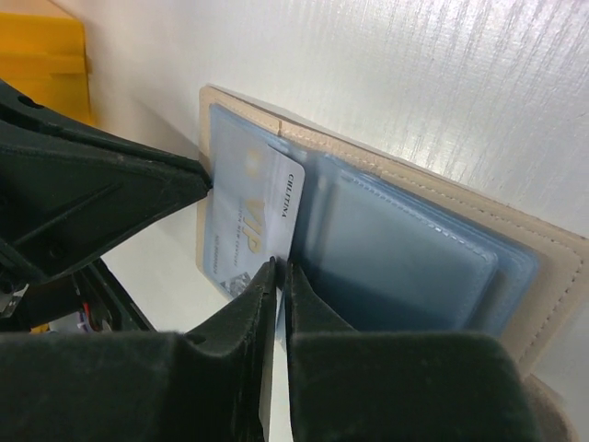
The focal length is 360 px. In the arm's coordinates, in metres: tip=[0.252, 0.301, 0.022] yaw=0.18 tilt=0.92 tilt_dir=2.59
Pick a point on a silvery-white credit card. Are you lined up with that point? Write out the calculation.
Silvery-white credit card: pixel (252, 211)
Spot straight below the gripper: (296, 264)
Error right in the image ≈ -0.017 m
Error up in the image ≈ 0.021 m
Image right, in the arm's axes = (cos(yaw), sin(yaw)) = (cos(0.18), sin(0.18)) = (0.984, 0.179)
Image up, in the arm's axes = (-sin(yaw), cos(yaw)) = (-0.179, 0.984)
Move = error right × image right + error up × image up = -0.017 × (0.984, 0.179) + 0.021 × (-0.179, 0.984) = (-0.020, 0.018) m
New position = tip + move = (0.252, 0.301) + (-0.020, 0.018) = (0.232, 0.319) m
Length of the move = √((-0.020)² + 0.018²) = 0.027 m
Lined up (within 0.02 m)? 0.027 ≥ 0.02, so no
